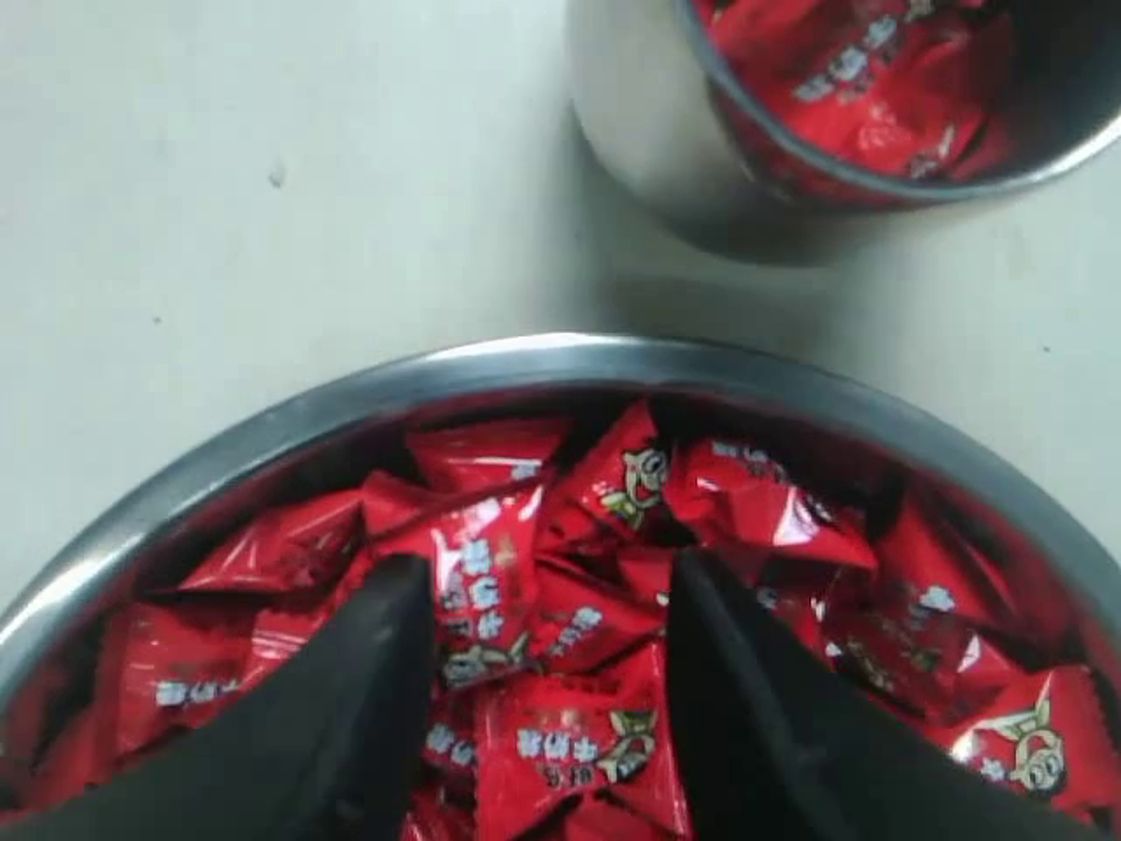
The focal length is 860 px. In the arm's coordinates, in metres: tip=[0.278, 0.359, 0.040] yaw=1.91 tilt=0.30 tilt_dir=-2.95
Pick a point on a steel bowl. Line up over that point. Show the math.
Steel bowl: pixel (526, 361)
Where the gripper would land: (548, 586)
Error right in the image ≈ -0.004 m
Error up in the image ≈ 0.034 m
Image right, in the arm's axes = (cos(yaw), sin(yaw)) = (cos(1.91), sin(1.91)) = (-0.333, 0.943)
Image up, in the arm's axes = (-sin(yaw), cos(yaw)) = (-0.943, -0.333)
Move = error right × image right + error up × image up = -0.004 × (-0.333, 0.943) + 0.034 × (-0.943, -0.333) = (-0.031, -0.015) m
Target = tip + move = (0.278, 0.359) + (-0.031, -0.015) = (0.247, 0.344) m
Distance to move = √((-0.031)² + (-0.015)²) = 0.034 m
Lined up already (within 0.02 m)? 0.034 ≥ 0.02, so no
